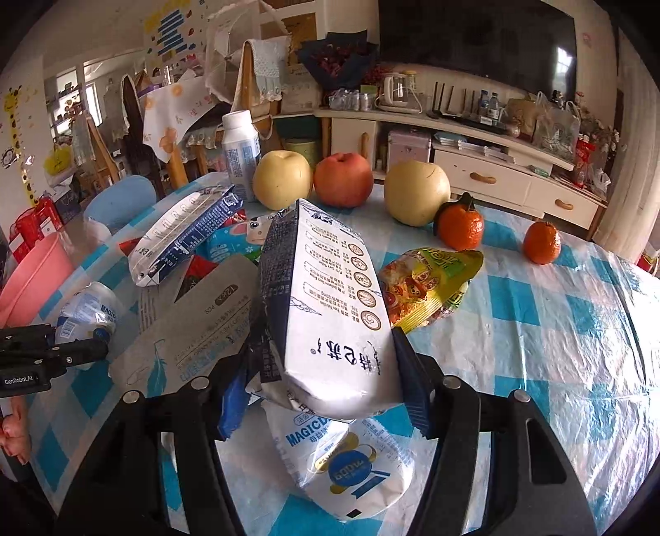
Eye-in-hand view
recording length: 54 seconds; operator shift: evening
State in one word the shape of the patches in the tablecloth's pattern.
Square
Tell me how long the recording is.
54 seconds
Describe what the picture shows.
A black gripper holds a white and dark blue package over a cluttered table, with fruit, a bottle and other packets around it and a living space behind.
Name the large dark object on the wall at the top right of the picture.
A flat-screen TV
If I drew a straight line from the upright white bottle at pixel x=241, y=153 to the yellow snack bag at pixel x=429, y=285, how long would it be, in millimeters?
283
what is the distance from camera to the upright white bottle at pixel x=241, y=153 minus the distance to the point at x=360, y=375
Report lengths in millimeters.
215
